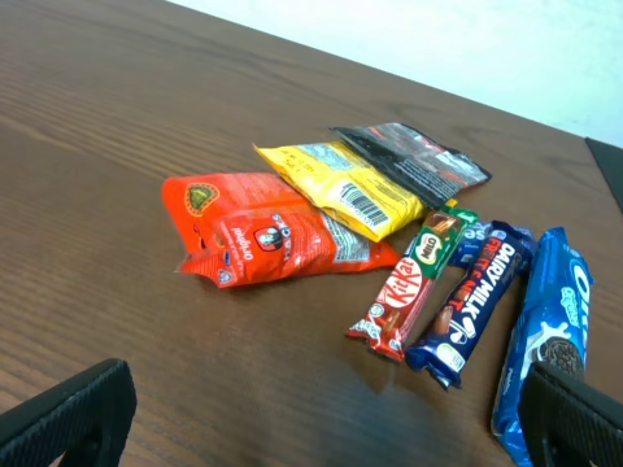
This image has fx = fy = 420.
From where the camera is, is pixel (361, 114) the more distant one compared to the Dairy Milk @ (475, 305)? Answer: yes
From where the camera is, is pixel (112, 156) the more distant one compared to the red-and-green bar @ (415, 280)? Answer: yes
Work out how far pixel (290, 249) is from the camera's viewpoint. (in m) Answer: That's 0.261 metres.
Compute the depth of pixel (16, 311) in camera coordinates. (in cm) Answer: The camera is 23.8 centimetres from pixel (16, 311).
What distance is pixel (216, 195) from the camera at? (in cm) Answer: It's about 27.9 centimetres away.
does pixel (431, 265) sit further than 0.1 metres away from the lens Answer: yes
